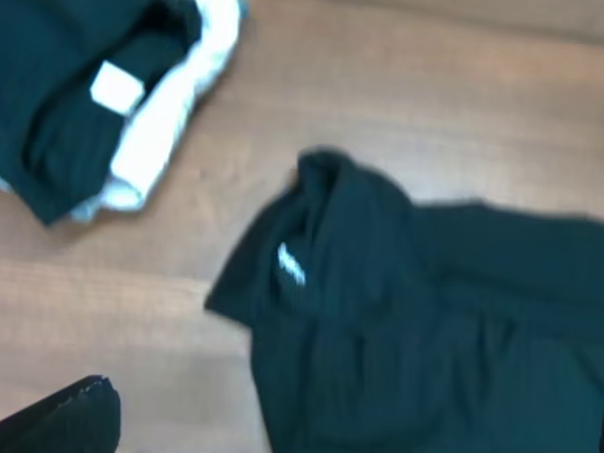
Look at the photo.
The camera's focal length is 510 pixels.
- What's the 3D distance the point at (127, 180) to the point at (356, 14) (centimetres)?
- I get 35.9 cm.
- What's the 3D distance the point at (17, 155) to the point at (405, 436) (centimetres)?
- I get 41.3 cm.
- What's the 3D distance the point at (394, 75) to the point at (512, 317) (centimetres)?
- I get 31.6 cm.
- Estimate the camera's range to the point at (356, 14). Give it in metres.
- It's 0.630 m away.
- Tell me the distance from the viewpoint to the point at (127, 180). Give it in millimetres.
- Depth: 453 mm.
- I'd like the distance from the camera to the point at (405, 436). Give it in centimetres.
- The camera is 48.4 cm from the point at (405, 436).
